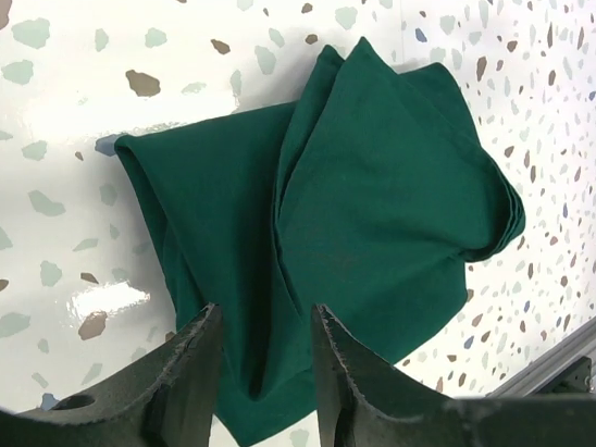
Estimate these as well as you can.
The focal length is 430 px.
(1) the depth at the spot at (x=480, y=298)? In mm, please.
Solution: Roughly 466 mm from the viewpoint.
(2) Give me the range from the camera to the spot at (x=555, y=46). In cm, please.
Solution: Around 49.4 cm.
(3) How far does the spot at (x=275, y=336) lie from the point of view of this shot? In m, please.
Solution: 0.211 m.
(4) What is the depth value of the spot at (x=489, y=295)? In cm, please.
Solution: Around 47.7 cm.
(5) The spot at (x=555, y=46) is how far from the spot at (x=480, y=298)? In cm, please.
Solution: About 30.2 cm, straight-line.
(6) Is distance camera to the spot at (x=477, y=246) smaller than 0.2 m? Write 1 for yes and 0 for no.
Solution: 0
